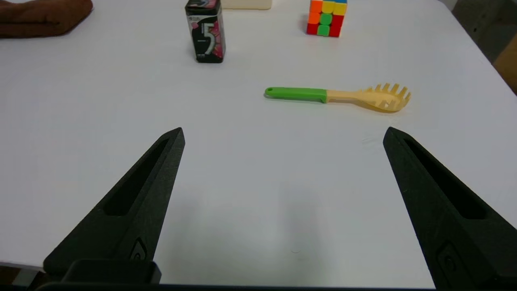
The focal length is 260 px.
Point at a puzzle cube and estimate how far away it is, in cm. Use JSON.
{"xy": [327, 12], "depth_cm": 40.7}
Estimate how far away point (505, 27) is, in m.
0.83
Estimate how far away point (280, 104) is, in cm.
33.1
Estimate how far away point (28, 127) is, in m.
0.31
